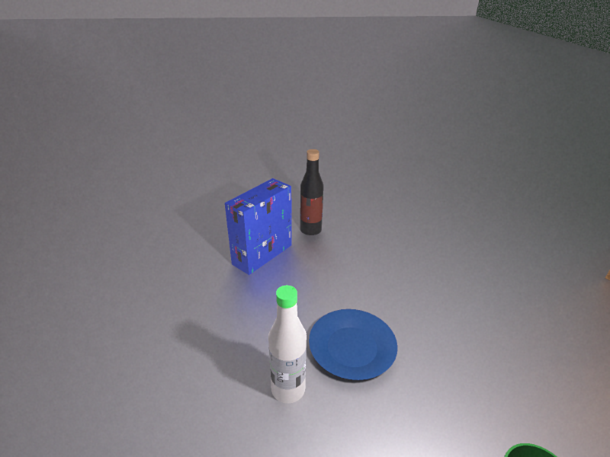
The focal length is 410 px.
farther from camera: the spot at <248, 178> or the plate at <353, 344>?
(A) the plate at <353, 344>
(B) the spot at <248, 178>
B

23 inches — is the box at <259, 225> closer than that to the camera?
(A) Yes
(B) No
B

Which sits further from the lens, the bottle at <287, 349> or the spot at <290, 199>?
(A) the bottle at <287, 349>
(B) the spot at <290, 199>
B

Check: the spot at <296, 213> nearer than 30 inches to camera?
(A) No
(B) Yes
A

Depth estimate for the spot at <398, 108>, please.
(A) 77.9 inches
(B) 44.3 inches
A

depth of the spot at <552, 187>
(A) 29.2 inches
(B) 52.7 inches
B

